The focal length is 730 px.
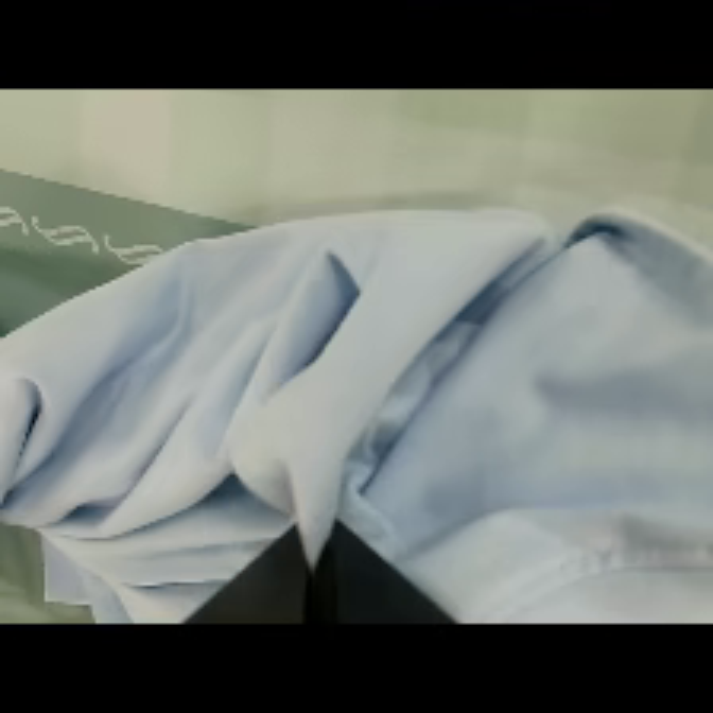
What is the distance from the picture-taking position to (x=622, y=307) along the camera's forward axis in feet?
0.672

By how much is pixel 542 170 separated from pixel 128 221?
14.8cm

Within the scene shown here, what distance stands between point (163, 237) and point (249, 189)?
41 millimetres

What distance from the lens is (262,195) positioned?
0.242m

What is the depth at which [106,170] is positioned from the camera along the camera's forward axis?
0.267 meters

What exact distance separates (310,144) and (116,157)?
79 mm

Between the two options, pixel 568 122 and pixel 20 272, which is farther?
pixel 20 272

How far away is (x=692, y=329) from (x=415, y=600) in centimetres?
11.9

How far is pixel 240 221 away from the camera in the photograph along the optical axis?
0.249 m

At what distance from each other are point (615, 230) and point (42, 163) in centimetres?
20.7

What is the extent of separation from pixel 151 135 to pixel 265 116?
0.153 feet

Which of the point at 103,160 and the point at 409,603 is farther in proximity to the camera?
the point at 103,160

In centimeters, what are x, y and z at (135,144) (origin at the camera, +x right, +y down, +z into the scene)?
(-6.1, -8.9, 25.8)

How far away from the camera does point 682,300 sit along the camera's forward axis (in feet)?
0.656

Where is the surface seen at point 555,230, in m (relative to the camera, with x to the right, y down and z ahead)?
(0.069, -0.047, 0.206)

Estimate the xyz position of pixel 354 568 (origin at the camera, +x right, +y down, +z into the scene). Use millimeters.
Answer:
(10, 37, 157)

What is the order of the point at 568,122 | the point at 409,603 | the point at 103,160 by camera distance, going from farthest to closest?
the point at 103,160 → the point at 568,122 → the point at 409,603

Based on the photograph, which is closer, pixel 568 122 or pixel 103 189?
pixel 568 122

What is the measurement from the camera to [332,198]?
9.08 inches

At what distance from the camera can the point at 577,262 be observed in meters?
0.205

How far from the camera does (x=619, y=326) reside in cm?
20.6

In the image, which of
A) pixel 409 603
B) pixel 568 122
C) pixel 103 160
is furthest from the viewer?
pixel 103 160

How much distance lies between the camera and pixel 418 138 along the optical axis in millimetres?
213
